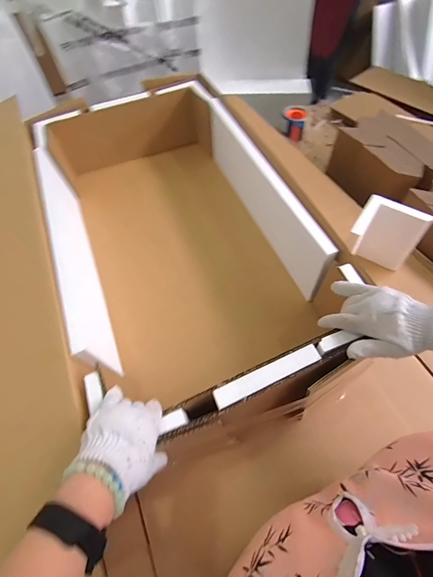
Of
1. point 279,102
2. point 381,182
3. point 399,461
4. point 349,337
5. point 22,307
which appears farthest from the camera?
point 279,102

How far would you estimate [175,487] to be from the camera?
539 mm

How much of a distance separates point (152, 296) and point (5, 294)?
12.62 inches

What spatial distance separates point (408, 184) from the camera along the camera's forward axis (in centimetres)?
77.8

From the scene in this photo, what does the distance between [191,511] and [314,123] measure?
1.31m

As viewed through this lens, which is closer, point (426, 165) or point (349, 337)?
point (349, 337)

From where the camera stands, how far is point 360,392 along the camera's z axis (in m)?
0.58

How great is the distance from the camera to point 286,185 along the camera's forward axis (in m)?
0.65

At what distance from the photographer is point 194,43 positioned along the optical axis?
4.848 ft

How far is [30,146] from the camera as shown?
0.80 m

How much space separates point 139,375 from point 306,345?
0.32 m

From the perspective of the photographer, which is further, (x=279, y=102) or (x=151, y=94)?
(x=279, y=102)

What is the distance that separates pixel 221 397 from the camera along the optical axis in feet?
1.45

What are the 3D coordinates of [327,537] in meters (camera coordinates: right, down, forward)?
(0.083, 0.187, 0.239)

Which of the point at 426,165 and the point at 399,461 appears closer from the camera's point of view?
the point at 399,461

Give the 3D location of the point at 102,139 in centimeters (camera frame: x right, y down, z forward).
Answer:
(-32.4, -42.4, 89.8)

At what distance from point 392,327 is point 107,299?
571mm

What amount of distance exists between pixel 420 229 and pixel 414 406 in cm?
33.5

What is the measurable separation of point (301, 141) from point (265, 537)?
124.4 centimetres

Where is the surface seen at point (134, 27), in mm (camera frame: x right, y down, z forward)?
(-345, -1096, 1325)

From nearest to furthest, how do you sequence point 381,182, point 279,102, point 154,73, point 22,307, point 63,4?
1. point 22,307
2. point 381,182
3. point 63,4
4. point 154,73
5. point 279,102

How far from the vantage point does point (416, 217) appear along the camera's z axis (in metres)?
0.61

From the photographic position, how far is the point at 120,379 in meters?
0.60
